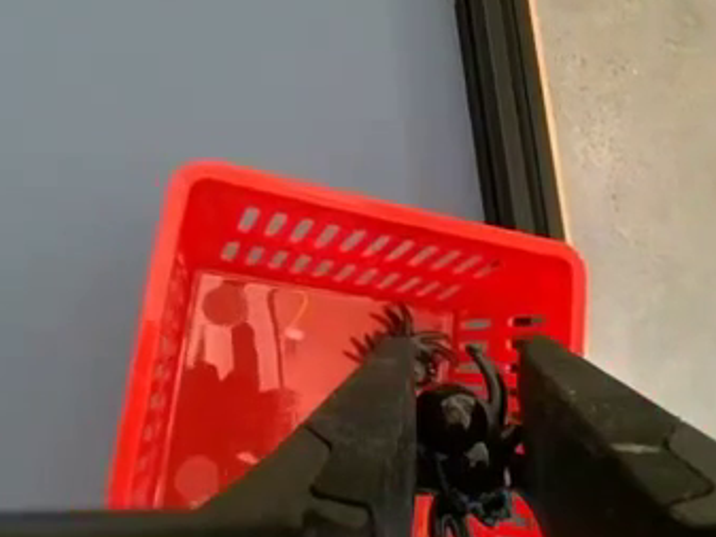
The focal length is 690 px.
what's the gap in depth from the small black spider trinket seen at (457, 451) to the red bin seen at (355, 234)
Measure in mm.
It's 89 millimetres deeper.

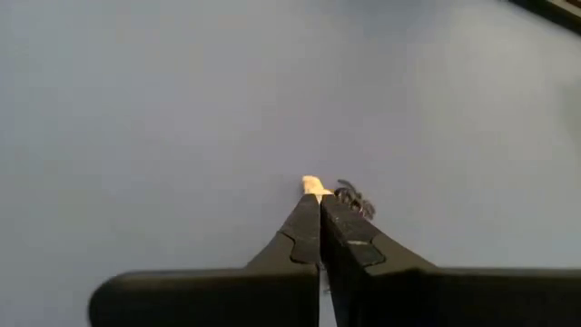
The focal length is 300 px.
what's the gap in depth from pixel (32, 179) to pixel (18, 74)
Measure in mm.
It's 22 millimetres deeper.

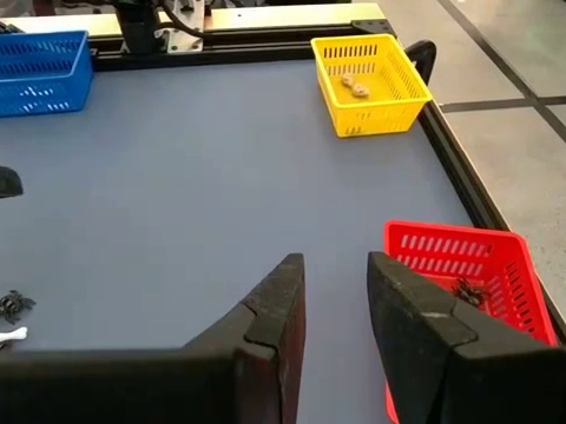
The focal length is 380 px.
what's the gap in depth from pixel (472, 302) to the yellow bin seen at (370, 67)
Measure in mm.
It's 221 millimetres deeper.

